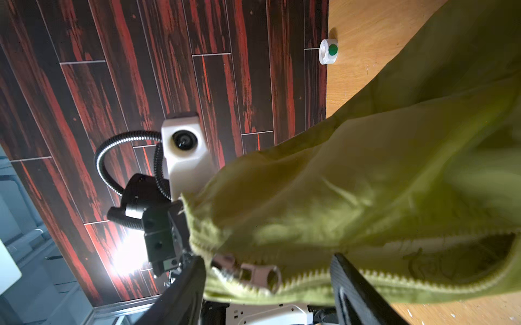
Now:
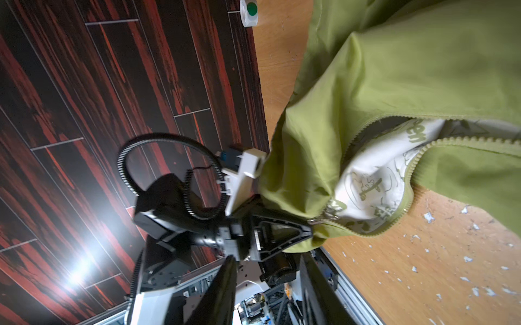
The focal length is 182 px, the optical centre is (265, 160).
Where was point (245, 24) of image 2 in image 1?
[323, 62]
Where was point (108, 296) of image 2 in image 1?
[155, 283]
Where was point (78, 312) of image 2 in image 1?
[131, 291]
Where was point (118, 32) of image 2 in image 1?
[214, 62]
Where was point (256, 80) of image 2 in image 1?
[319, 110]
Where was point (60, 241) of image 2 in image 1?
hidden
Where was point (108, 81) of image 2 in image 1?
[197, 100]
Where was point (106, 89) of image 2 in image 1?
[195, 106]
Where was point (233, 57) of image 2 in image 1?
[302, 87]
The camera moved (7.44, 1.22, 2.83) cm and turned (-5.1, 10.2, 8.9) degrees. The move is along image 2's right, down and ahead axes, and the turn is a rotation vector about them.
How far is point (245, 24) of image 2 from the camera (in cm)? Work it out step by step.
In image 1: (323, 62)
Lens distortion: small, but non-square pixels can throw off triangulation
Estimated depth ≈ 44.7 cm
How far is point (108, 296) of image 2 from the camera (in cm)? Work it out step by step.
In image 1: (155, 283)
Lens distortion: small, but non-square pixels can throw off triangulation
Estimated depth ≈ 67.0 cm
